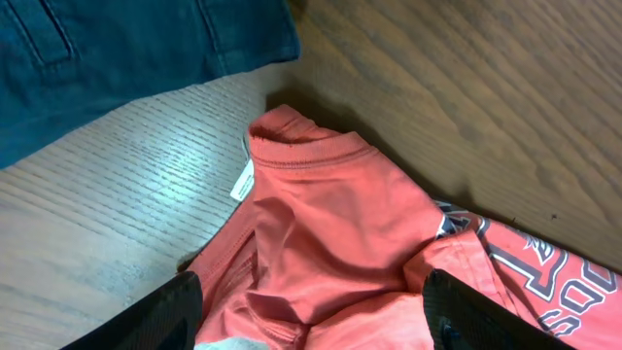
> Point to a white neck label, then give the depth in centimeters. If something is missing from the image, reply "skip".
x=241, y=181, 22 centimeters
